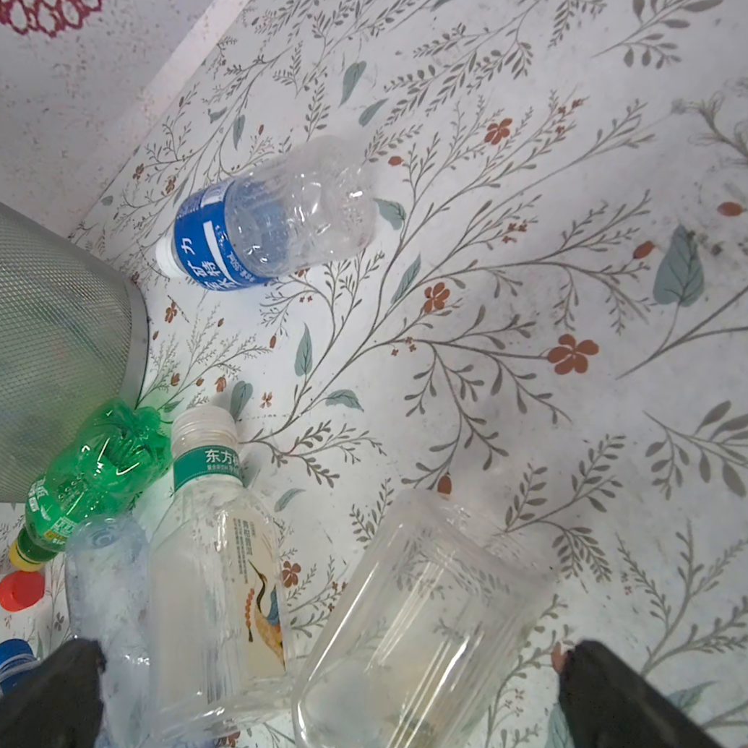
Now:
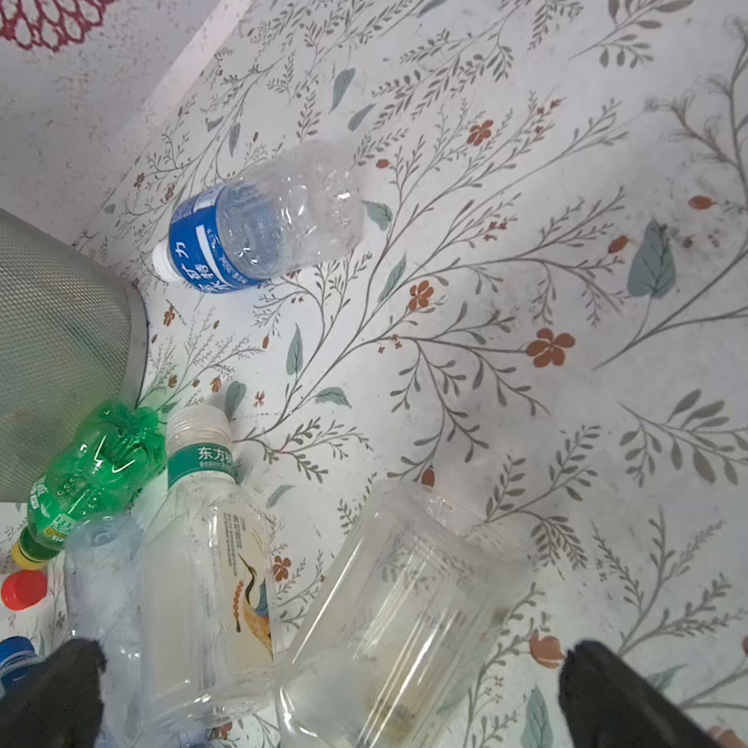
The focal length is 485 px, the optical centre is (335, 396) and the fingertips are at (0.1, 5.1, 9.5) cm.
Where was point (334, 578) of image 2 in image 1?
[354, 589]
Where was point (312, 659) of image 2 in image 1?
[327, 670]
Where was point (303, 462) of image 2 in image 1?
[313, 466]
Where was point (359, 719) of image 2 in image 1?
[373, 731]
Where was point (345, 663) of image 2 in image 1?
[358, 672]
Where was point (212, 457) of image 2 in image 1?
[220, 460]
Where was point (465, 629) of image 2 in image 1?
[489, 643]
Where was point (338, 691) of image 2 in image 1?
[351, 700]
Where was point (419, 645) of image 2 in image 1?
[446, 661]
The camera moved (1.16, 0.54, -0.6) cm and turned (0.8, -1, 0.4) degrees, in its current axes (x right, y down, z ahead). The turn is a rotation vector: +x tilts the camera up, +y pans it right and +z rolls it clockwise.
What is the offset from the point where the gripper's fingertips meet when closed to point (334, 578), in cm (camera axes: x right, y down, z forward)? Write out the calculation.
In image 1: (354, 589)
Lens distortion: small
Corrected for the turn = (354, 589) rotated by (-0.8, 1, -0.4) degrees = (364, 597)
Shift in x = 364 - 334 = 30 px
Pixels from centre = 364 - 335 = 29 px
Depth = (focal length * move right - pixels from centre * move ahead) / shift = (485 * 1.16 - 29 * (-0.6)) / 30 = (562.6 - (-17.4)) / 30 = 580 / 30 = 19.3 cm
Right of the camera: about 0.0 cm
Down from the camera: about 6.8 cm
Offset = (right, down, depth) - fingertips = (0.0, 6.8, 19.3) - (0.1, 5.1, 9.5) = (-0.1, 1.7, 9.8) cm
Between the fingers? no
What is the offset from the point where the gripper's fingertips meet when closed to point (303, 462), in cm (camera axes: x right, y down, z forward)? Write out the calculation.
In image 1: (313, 466)
Lens distortion: small
Corrected for the turn = (313, 466) rotated by (-0.8, 1, -0.4) degrees = (322, 473)
Shift in x = 322 - 303 = 19 px
Pixels from centre = 322 - 335 = -13 px
Depth = (focal length * move right - pixels from centre * move ahead) / shift = (485 * 1.16 - (-13) * (-0.6)) / 19 = (562.6 - 7.8) / 19 = 554.8 / 19 = 29.2 cm
Right of the camera: about -1.9 cm
Down from the camera: about 3.7 cm
Offset = (right, down, depth) - fingertips = (-1.9, 3.7, 29.2) - (0.1, 5.1, 9.5) = (-2.0, -1.4, 19.7) cm
Between the fingers? no
